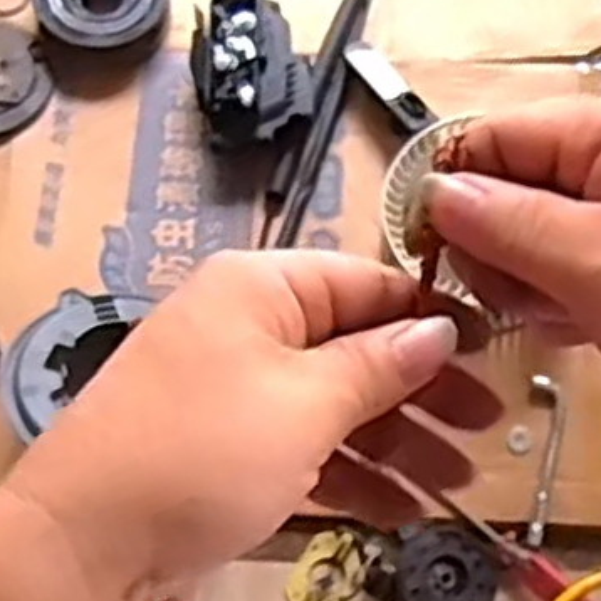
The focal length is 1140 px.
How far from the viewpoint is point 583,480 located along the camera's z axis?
31.66 inches

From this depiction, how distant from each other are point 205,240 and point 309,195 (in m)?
0.088

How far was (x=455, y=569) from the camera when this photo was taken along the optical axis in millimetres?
778

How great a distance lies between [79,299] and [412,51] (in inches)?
13.38

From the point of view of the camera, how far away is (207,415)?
27.7 cm

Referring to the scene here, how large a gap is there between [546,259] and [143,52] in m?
0.675

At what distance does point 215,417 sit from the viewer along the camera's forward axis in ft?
0.909

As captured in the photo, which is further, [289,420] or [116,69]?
[116,69]

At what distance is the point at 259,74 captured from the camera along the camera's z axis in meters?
0.863

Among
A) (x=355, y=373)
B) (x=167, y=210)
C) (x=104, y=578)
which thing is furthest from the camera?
(x=167, y=210)

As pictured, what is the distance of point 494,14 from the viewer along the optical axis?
0.932 meters

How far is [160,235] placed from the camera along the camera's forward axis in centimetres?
87.5

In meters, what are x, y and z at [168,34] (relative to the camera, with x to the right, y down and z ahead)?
(-0.105, -0.213, 0.929)

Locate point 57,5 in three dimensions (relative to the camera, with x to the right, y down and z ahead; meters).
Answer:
(-0.189, -0.230, 0.912)

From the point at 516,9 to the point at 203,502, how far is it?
741 mm

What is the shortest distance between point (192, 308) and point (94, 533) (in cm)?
6.2

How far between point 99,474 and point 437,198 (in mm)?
118

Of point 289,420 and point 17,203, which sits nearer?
point 289,420

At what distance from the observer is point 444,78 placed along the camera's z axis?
0.909m

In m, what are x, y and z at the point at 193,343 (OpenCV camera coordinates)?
(-0.026, 0.011, 0.283)

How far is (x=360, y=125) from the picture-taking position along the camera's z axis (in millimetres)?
891

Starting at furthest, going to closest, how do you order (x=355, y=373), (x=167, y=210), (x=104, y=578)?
(x=167, y=210) → (x=355, y=373) → (x=104, y=578)

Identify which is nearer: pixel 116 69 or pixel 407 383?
pixel 407 383
